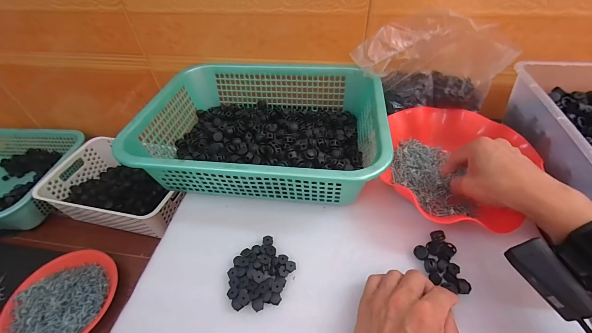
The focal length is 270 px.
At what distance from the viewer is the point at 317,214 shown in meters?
0.395

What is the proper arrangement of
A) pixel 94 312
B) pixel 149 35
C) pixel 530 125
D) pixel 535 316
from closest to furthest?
pixel 535 316 < pixel 530 125 < pixel 94 312 < pixel 149 35

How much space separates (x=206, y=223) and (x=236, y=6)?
0.380 meters

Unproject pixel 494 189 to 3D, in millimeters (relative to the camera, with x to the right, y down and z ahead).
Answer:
(227, 27, 310)

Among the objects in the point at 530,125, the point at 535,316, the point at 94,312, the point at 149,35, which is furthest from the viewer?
the point at 149,35

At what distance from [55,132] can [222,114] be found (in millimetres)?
612

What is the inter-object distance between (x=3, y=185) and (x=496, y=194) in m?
1.218

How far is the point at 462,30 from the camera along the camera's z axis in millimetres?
432

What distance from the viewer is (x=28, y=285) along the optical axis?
54.2 cm

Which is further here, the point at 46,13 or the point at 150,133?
the point at 46,13

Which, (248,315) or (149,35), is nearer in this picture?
(248,315)

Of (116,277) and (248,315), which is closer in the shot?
(248,315)

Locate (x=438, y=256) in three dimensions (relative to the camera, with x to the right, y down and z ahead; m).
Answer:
(0.185, 0.117, 0.351)

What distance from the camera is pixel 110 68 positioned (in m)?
0.686

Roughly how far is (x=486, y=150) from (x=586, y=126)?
0.726ft

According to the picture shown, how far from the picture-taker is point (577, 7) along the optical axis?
0.410 meters

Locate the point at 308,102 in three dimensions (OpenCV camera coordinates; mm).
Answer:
(25, -134, 570)

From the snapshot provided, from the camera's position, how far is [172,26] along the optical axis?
53.9 cm

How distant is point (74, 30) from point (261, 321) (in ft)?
2.337

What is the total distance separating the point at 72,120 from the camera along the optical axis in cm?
91.1

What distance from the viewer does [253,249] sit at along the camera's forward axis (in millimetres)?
367

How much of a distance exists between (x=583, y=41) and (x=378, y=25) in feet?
1.108

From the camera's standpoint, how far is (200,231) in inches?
15.46
